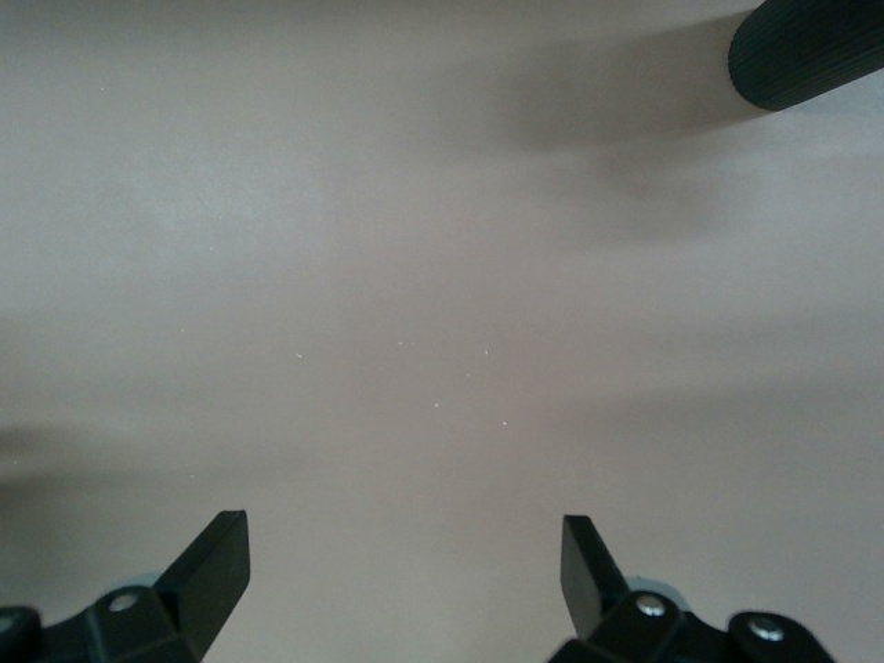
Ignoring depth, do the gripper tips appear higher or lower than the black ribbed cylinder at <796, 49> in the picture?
lower
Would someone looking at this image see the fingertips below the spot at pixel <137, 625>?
no
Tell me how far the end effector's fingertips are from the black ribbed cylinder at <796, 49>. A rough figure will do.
0.44 m
